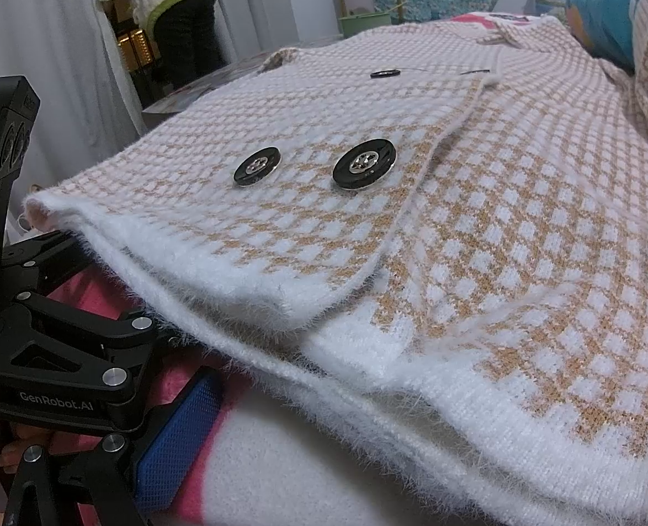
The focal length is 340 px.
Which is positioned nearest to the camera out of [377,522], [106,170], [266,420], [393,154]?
[377,522]

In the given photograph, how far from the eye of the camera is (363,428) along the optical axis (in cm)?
6.6

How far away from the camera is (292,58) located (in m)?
0.353

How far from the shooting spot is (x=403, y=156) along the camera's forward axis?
0.128 metres

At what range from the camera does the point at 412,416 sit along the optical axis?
0.062 metres

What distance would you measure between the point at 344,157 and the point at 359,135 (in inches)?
0.76

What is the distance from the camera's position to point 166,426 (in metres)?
0.074

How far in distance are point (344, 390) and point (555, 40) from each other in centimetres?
46.5

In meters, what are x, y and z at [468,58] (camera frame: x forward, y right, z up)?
(0.248, 0.125, 0.191)

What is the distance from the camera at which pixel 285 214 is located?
12.4 cm

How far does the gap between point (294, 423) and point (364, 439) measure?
0.030m

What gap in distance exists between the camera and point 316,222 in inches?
4.50

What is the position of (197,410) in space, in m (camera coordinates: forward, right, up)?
(0.086, -0.038, -0.041)

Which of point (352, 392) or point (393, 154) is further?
point (393, 154)

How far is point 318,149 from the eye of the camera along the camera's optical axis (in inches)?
5.95

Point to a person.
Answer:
(161, 3)
